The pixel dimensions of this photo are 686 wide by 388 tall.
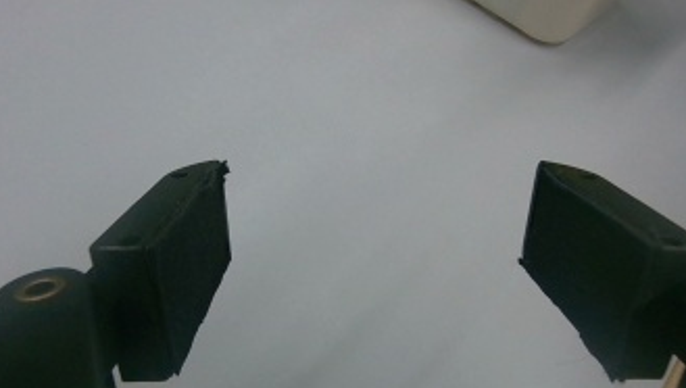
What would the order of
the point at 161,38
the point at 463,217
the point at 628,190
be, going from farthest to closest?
the point at 161,38, the point at 628,190, the point at 463,217

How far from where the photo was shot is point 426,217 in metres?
0.240

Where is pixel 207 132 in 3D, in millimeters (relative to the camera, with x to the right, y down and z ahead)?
(-76, -34, 257)

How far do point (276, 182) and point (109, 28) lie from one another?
0.167 metres

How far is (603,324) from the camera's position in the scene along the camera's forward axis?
3.24 inches

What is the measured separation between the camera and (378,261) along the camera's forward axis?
0.221 m

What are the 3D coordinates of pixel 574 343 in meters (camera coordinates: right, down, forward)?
(0.109, 0.070, 0.207)

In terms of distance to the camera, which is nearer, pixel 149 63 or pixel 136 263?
pixel 136 263

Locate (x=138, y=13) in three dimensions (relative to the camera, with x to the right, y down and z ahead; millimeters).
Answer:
(-139, -123, 314)

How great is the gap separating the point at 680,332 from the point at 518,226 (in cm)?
17.4

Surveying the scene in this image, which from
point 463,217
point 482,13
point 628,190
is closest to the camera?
point 463,217

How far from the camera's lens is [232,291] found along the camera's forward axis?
203mm

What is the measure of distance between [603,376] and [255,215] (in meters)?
0.180

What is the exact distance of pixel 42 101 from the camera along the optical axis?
0.258 metres

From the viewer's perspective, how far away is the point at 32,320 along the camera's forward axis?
0.212 feet

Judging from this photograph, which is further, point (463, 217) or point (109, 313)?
point (463, 217)

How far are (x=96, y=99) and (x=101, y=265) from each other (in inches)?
8.89

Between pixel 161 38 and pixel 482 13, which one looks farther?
pixel 482 13

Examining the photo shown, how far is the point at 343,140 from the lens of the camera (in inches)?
10.47

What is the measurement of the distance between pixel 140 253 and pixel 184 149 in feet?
0.615

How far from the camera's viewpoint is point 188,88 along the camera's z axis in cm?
27.7

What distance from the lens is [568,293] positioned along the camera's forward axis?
0.092 m

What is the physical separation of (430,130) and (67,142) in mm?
204
